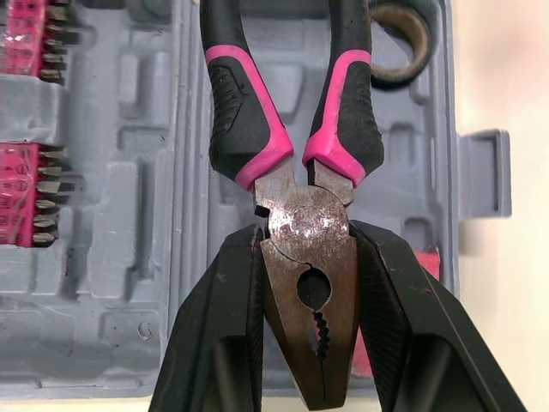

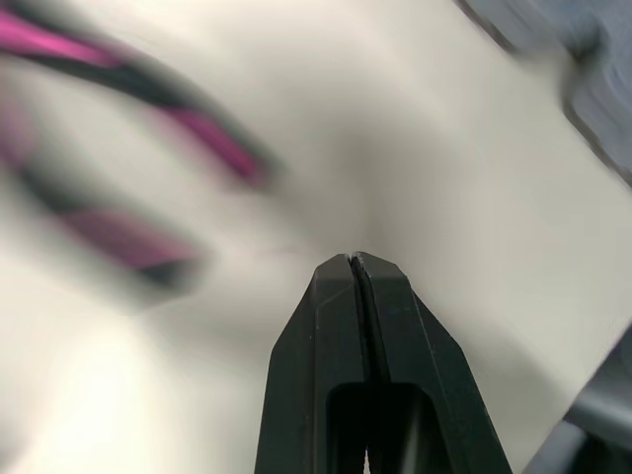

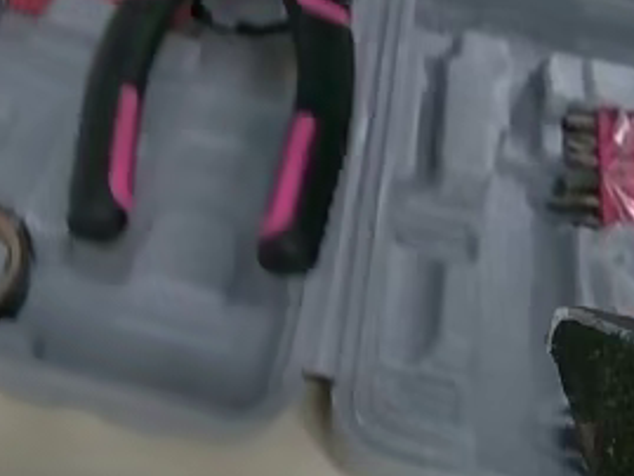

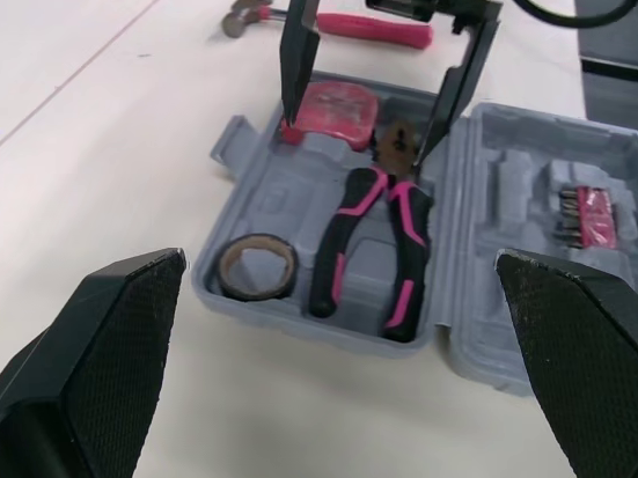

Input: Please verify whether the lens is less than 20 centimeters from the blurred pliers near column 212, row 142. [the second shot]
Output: yes
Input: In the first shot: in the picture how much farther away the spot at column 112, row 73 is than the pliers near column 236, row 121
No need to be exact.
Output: 8 centimeters
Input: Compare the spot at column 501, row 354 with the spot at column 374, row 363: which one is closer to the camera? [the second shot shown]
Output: the spot at column 374, row 363
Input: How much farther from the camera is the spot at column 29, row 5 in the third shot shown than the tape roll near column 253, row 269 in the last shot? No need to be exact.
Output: 5 centimeters
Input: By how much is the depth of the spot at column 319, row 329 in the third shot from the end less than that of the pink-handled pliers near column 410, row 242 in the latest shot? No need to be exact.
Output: 18 centimeters
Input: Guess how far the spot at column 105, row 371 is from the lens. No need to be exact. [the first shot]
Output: 14 centimeters
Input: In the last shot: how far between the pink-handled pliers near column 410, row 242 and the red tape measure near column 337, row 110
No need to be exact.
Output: 11 centimeters
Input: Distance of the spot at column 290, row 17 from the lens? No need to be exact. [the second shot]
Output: 14 centimeters
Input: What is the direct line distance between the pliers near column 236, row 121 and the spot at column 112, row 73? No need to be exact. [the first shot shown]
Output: 11 centimeters
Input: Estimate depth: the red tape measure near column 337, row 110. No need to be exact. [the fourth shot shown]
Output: 31 centimeters
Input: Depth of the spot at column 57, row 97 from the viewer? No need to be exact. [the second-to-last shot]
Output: 26 centimeters
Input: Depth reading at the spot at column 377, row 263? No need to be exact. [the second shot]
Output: 8 centimeters
